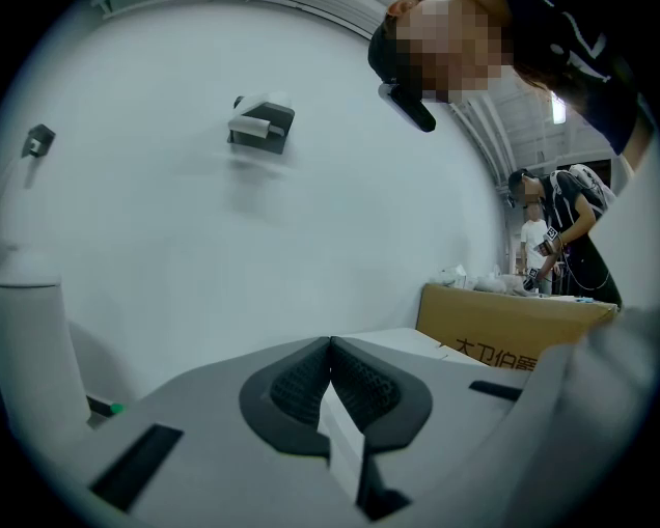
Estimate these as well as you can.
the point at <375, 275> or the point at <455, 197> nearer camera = the point at <375, 275>
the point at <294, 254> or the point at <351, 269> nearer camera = the point at <294, 254>
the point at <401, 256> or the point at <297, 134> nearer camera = the point at <297, 134>
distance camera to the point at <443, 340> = 22.9 inches
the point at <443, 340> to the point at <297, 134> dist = 40.7 inches
